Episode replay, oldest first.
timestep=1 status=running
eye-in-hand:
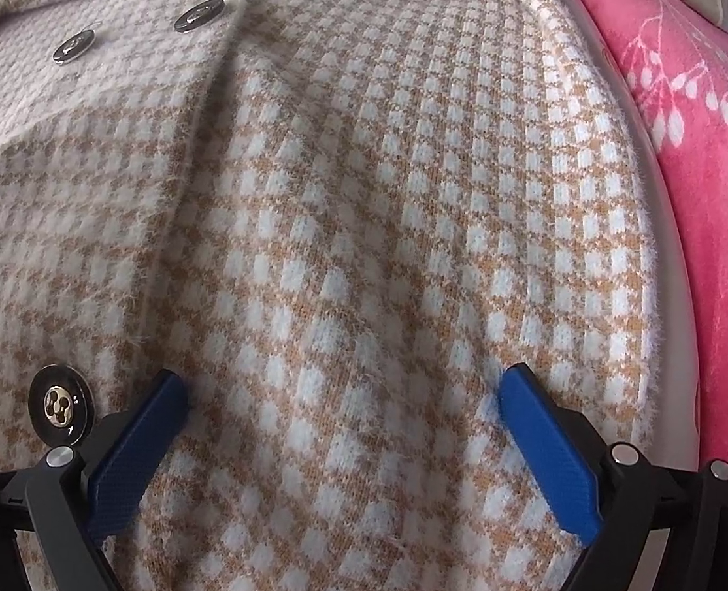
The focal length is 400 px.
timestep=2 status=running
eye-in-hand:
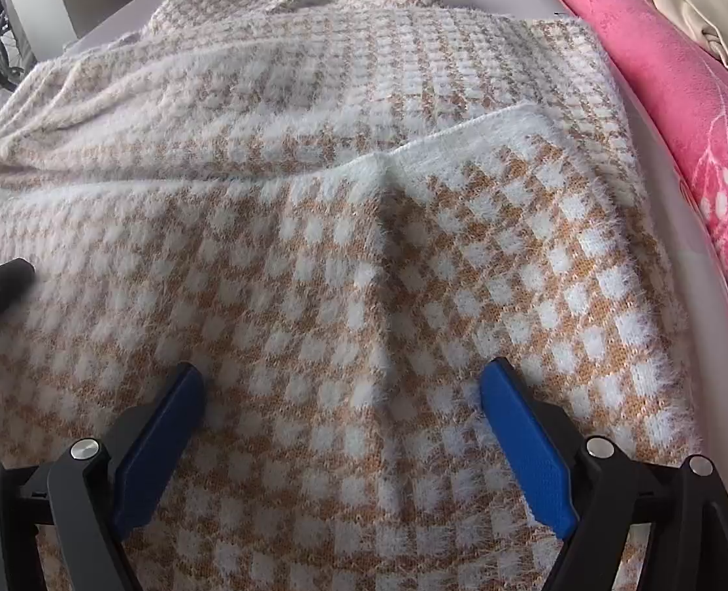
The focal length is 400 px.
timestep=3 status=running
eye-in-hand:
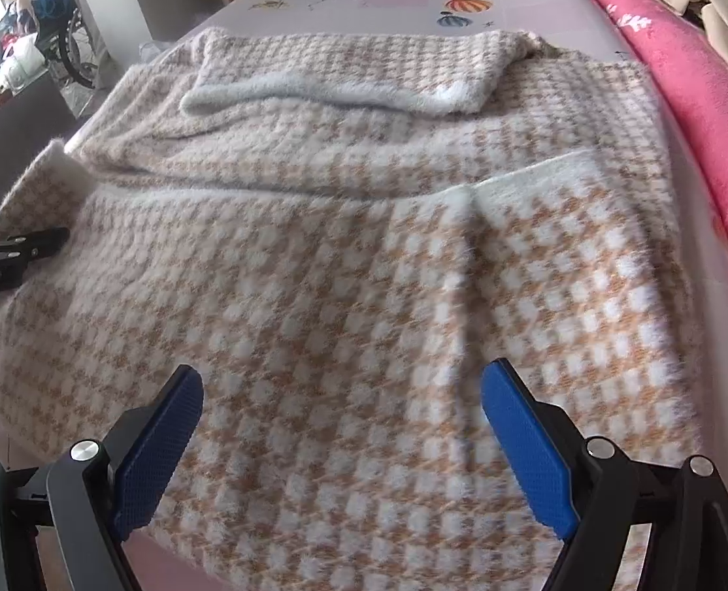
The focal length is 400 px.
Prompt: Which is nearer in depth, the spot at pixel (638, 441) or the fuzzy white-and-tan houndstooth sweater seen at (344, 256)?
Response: the spot at pixel (638, 441)

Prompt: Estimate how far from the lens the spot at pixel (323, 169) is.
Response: 0.181 meters

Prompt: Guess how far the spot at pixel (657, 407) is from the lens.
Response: 0.105 meters

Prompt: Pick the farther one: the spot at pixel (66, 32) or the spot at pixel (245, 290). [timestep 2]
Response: the spot at pixel (66, 32)

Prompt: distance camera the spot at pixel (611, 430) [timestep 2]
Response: 0.091 meters

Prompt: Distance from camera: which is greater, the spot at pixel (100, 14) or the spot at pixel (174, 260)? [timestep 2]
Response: the spot at pixel (100, 14)

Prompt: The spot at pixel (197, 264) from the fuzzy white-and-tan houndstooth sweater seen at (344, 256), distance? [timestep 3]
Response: 0.066 meters

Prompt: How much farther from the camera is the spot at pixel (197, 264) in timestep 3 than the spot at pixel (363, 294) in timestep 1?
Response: 0.056 meters

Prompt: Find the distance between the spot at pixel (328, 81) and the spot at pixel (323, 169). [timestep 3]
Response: 0.091 meters

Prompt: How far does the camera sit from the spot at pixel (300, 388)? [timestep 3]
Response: 0.144 meters

